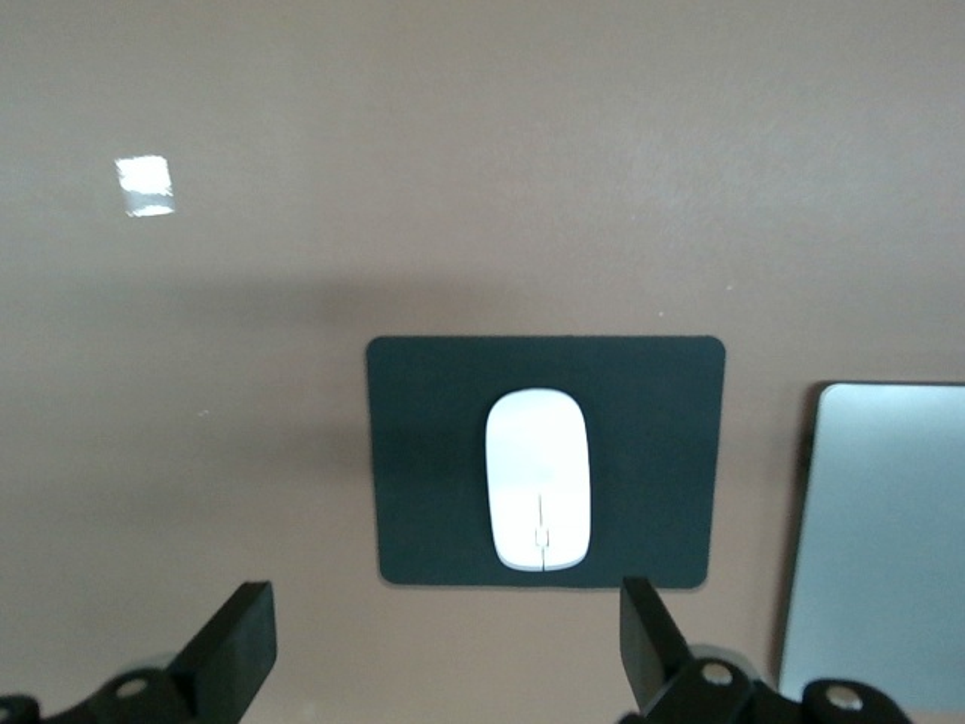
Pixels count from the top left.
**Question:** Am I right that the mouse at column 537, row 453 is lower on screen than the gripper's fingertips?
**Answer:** No.

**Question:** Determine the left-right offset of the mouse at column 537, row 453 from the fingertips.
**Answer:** Looks like 38 millimeters right.

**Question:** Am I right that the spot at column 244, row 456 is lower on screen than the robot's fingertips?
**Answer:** No.

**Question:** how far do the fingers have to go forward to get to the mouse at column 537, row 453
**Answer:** 167 millimeters.

